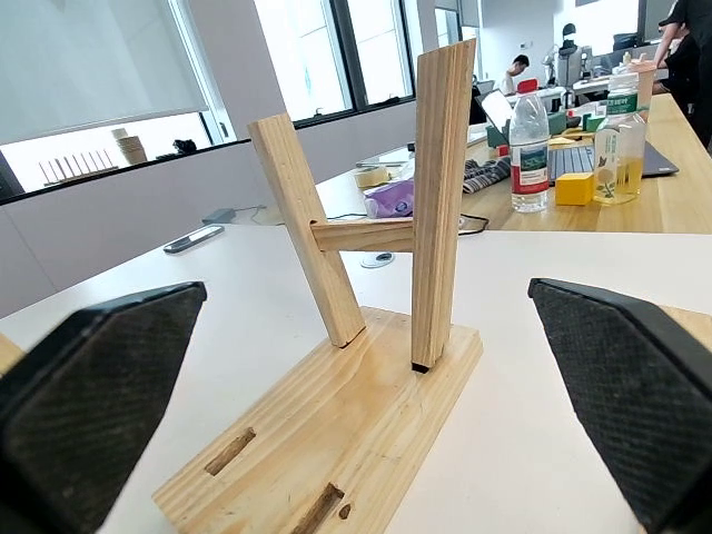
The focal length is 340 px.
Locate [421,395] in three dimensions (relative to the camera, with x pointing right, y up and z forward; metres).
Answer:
(0.042, -0.088, 0.249)

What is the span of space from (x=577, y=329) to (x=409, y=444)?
0.173m

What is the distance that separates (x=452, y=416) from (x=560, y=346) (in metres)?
0.193

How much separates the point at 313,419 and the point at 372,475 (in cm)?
6.5

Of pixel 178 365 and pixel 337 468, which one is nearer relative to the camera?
pixel 178 365

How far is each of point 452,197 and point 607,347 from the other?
0.153 m

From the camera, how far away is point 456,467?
0.219 metres

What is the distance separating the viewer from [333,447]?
0.228 metres

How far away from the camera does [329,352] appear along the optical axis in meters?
0.321

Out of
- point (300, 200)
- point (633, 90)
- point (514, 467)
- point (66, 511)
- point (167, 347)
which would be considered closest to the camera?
point (66, 511)

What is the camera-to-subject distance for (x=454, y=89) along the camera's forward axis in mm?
175

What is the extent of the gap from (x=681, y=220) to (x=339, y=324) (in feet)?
1.549

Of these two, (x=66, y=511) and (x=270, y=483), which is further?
(x=270, y=483)

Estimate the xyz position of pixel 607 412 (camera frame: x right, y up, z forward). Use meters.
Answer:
(0.049, -0.027, 0.068)

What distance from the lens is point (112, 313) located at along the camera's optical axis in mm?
63

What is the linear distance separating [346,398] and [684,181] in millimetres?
661

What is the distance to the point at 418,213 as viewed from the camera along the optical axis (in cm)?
20.8

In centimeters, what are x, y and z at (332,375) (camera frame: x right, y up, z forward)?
(-2.8, -8.6, 29.1)

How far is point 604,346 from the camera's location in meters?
0.068

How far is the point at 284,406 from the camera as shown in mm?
272

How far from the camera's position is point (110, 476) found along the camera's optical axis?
0.197 feet

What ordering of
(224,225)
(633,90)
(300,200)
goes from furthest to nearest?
(224,225) > (633,90) > (300,200)

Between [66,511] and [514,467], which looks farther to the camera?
[514,467]
